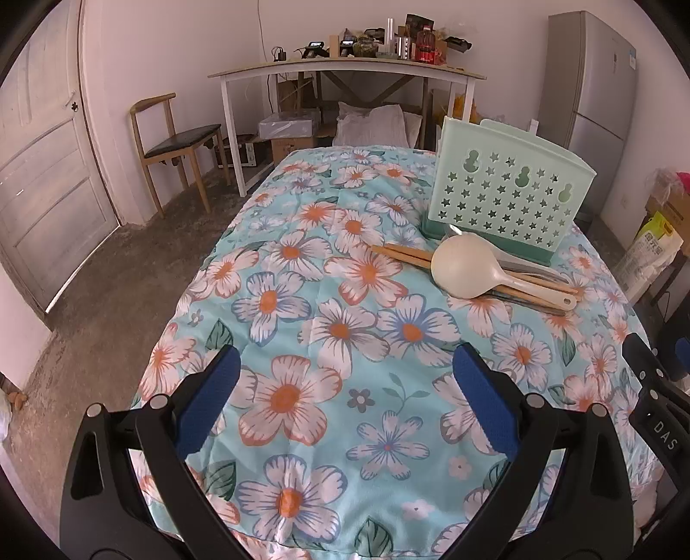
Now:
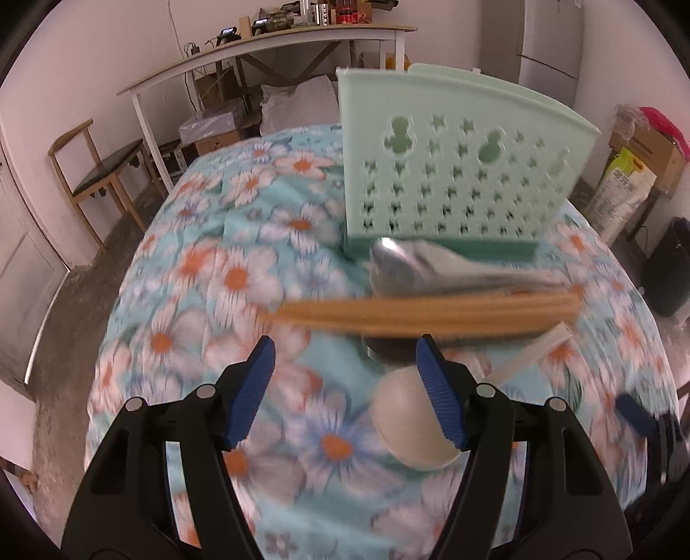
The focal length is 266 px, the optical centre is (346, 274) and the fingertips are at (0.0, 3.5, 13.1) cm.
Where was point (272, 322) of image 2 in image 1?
[377, 254]
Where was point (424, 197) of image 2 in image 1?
[480, 203]
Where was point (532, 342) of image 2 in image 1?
[541, 307]
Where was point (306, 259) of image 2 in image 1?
[400, 227]
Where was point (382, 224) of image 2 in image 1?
[451, 216]
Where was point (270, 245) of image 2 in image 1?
[376, 214]
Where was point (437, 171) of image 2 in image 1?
[490, 187]
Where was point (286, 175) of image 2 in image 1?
[384, 176]
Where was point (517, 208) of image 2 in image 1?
[537, 220]
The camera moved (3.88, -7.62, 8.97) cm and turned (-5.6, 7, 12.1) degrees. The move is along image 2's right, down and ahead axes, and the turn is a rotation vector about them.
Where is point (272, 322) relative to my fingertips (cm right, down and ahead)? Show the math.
In image 1: (377, 254)
Lens distortion: small
Without the rotation = (377, 254) rotated by (5.6, -7, -12.1) degrees = (337, 225)
Parallax in y = 225 - 322 = -97 px
Pixels from centre = 225 - 274 = -49 px
Depth = (focal length × move down - pixels from centre × move ahead) / parallax = (266 × (-7.62) - (-49) × 8.97) / (-97) = (-2026.92 - (-439.53)) / (-97) = -1587.39 / (-97) = 16.4 cm
Right of the camera ≈ -4.8 cm
Down from the camera ≈ 3.1 cm
Offset = (right, down, depth) - fingertips = (-4.8, 3.1, 16.4) - (0.0, 3.5, 13.1) = (-4.8, -0.4, 3.3) cm
Between the fingers? no
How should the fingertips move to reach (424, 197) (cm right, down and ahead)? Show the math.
In image 1: (480, 203)
Lens distortion: too large to triangulate
Depth by eye ≈ 16.9 cm
Right of the camera ≈ 5.2 cm
Down from the camera ≈ -5.2 cm
Offset = (right, down, depth) - fingertips = (5.2, -5.2, 16.9) - (0.0, 3.5, 13.1) = (5.2, -8.7, 3.8) cm
Between the fingers? no
